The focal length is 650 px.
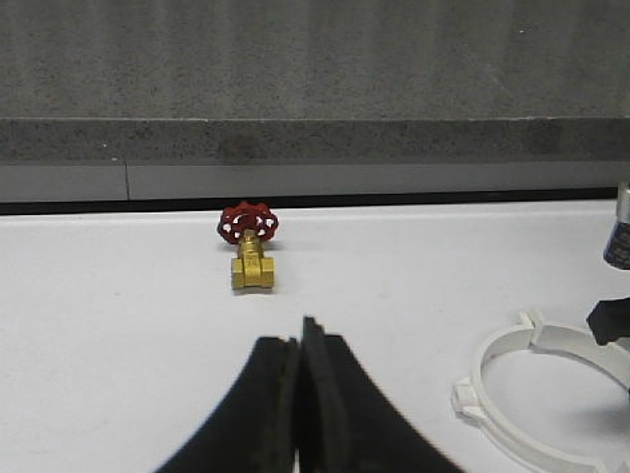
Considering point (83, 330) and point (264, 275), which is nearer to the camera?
point (83, 330)

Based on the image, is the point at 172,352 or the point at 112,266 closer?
the point at 172,352

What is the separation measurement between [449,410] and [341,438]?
0.378m

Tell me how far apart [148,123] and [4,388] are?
0.240 metres

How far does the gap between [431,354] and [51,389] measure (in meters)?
0.264

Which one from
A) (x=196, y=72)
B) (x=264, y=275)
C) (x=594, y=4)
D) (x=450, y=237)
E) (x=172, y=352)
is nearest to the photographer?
(x=172, y=352)

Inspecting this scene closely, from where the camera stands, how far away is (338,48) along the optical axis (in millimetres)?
718

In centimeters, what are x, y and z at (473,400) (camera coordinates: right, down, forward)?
(10.3, 10.7, 43.4)

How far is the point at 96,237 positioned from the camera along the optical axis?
57.3cm

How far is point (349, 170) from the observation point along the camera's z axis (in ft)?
2.024

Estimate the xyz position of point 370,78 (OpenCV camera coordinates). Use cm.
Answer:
(5.5, -15.7, 65.1)

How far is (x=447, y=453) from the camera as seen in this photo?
41.2 centimetres

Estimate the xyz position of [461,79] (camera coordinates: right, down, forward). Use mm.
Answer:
(146, -157, 658)

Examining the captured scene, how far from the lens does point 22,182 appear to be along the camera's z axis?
57.7 cm

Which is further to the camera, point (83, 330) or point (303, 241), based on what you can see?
point (303, 241)

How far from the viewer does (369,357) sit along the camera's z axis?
47.4 cm

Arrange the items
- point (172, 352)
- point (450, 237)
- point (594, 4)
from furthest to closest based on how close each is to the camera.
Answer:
point (594, 4) > point (450, 237) > point (172, 352)

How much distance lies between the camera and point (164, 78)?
624 mm

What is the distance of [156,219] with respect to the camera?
0.599 meters

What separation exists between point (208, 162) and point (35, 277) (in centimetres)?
17.5

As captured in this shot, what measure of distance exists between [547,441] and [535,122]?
30.0 cm

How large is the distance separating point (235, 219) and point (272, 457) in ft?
1.581

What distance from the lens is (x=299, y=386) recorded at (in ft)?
0.375
